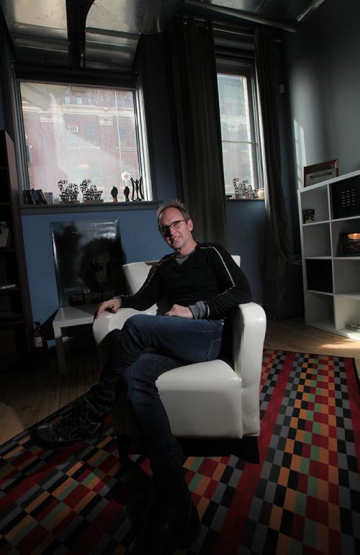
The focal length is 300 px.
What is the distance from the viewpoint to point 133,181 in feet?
9.76

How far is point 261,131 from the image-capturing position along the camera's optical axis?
3.20m

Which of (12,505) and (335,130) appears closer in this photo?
(12,505)

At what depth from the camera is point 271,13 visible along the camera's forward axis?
2941 mm

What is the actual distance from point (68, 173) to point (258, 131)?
2.09 metres

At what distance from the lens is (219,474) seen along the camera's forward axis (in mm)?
1150

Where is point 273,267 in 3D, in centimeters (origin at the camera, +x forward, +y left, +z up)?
(325, -99, 11)

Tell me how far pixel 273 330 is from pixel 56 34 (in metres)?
3.19

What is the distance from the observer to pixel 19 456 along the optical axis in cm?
134

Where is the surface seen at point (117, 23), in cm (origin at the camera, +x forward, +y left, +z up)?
(248, 51, 206)

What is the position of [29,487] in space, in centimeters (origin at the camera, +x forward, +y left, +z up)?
(116, 57, -80)

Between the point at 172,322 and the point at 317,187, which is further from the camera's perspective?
the point at 317,187

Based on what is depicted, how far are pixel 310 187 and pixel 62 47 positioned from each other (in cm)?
253

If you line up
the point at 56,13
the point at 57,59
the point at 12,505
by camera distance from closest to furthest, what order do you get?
the point at 12,505 < the point at 56,13 < the point at 57,59

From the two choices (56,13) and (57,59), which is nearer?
(56,13)

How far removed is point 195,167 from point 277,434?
2.38 metres

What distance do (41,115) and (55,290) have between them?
1.66 metres

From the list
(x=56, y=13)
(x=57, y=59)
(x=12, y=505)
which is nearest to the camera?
(x=12, y=505)

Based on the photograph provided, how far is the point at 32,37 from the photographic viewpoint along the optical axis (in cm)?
251

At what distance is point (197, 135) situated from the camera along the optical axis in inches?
115

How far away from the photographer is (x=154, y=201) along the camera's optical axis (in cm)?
292

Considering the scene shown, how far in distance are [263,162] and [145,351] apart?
2681 millimetres

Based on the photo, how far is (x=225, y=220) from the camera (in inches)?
119
